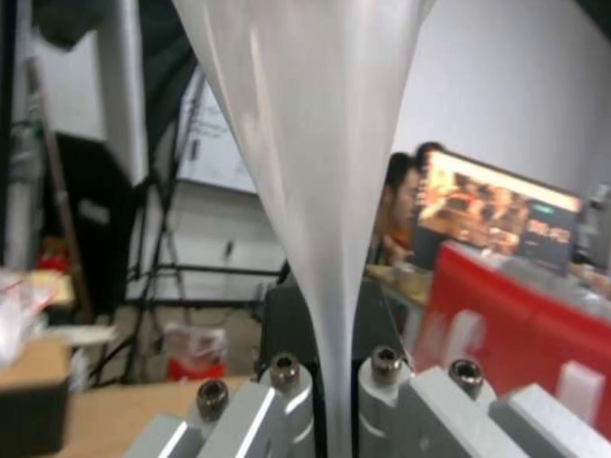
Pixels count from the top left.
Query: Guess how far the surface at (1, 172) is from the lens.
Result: 94.1cm
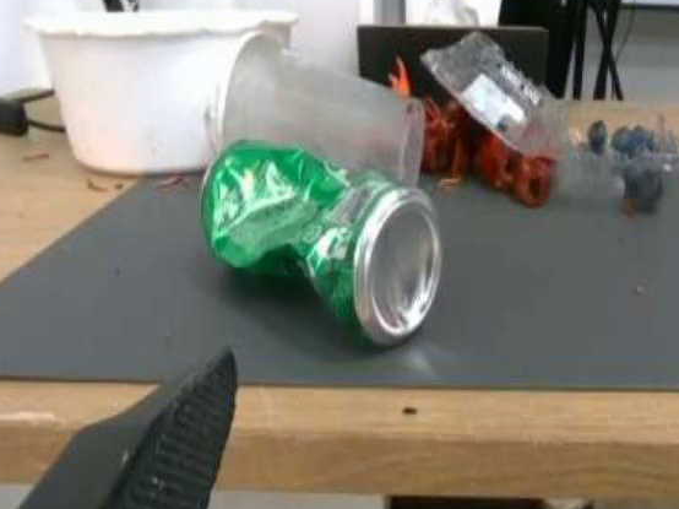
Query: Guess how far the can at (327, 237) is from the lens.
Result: 27.0cm
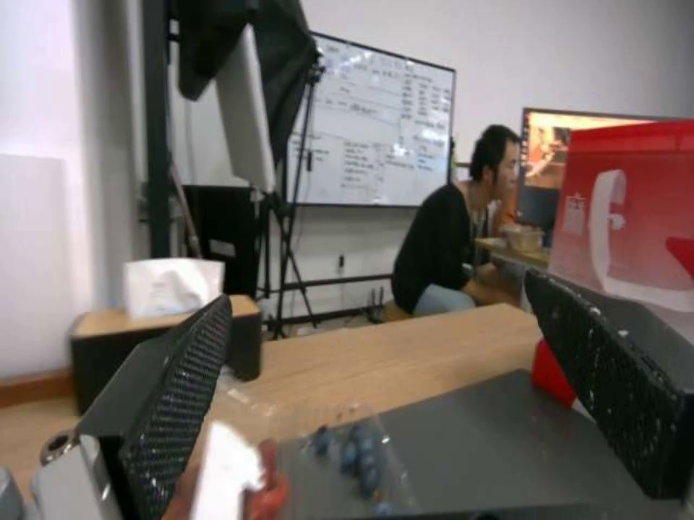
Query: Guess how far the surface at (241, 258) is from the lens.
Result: 229.0cm
